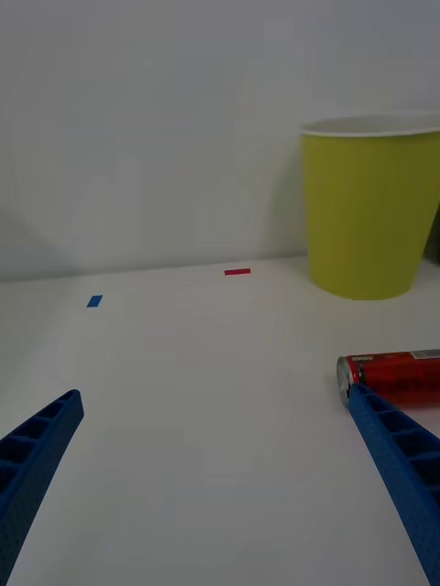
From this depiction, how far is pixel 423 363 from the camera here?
0.335 meters

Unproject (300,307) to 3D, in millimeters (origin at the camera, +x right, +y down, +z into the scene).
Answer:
(118, 18, 523)

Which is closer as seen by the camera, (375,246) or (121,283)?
(375,246)

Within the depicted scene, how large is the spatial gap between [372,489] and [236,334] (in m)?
0.242

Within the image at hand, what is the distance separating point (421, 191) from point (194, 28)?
374mm

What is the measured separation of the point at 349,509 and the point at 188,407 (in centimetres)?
17.5

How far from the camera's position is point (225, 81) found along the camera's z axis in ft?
1.724

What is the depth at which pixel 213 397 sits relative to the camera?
1.274ft

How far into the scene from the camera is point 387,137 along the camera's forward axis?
38.6 centimetres

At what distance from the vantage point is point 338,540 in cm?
25.3

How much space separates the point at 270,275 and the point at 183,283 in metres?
0.149

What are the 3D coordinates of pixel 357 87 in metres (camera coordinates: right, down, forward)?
(0.207, -0.310, 0.533)

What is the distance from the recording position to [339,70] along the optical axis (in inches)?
20.53

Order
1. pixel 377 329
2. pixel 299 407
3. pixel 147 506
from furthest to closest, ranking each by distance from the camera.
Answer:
pixel 377 329 > pixel 299 407 > pixel 147 506

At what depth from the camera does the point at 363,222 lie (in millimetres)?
456

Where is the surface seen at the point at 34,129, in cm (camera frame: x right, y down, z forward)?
(-28.5, -25.7, 55.3)

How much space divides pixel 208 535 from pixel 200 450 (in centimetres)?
7.5

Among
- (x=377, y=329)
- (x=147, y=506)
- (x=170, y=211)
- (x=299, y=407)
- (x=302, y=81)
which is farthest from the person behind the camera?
(x=170, y=211)

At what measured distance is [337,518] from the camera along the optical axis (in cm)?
26.6

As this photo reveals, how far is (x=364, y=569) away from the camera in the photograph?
0.775 ft

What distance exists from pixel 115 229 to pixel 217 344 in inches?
12.20

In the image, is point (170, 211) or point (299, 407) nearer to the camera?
point (299, 407)

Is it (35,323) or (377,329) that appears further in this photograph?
(35,323)
